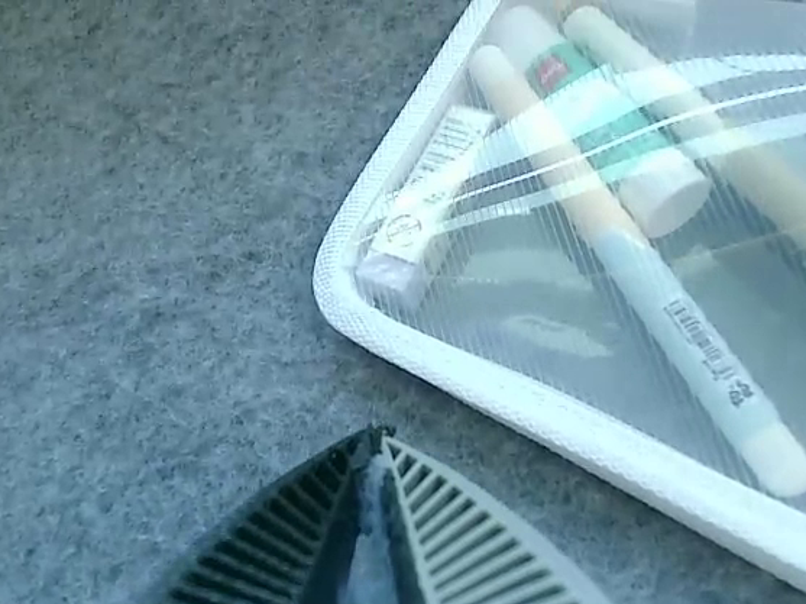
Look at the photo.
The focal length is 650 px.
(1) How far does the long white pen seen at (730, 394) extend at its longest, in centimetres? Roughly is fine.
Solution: It's about 16 cm long.
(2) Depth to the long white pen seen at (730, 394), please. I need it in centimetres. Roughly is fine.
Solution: It's roughly 16 cm from the lens.
